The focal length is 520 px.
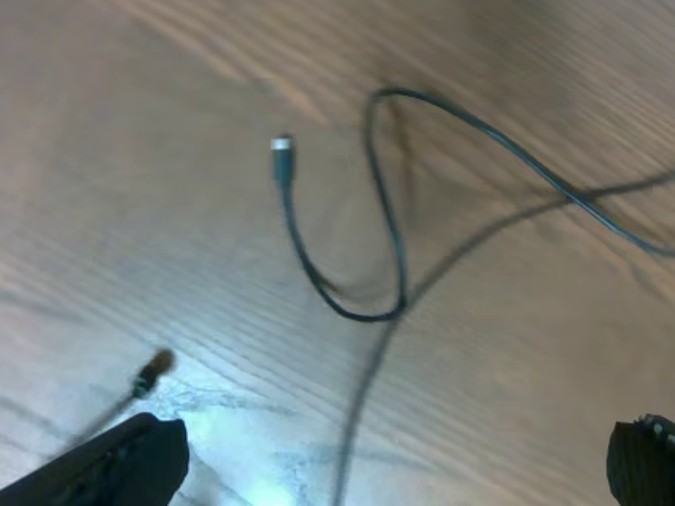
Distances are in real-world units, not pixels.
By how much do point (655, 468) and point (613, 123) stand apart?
346 mm

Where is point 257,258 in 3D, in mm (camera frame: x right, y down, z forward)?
(-52, 4, 350)

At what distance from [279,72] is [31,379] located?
251mm

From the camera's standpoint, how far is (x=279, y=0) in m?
0.353

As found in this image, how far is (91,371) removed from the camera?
1.136 feet

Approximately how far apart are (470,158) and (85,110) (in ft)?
0.827

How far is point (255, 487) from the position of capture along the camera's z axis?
0.349m

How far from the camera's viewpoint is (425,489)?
13.89 inches

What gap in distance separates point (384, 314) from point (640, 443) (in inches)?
10.61

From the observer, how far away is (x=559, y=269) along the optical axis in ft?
1.174

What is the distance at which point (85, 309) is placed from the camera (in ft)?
1.137

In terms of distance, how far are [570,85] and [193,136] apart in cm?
26.6

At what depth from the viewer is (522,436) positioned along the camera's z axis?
0.355 meters

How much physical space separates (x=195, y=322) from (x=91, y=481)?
279 mm

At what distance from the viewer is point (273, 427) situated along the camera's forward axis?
0.350 meters

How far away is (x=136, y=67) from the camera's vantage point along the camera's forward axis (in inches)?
13.75

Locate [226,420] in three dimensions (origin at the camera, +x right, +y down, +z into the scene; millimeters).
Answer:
(-71, 111, 349)

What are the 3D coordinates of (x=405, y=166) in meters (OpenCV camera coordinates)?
(0.047, -0.060, 0.354)
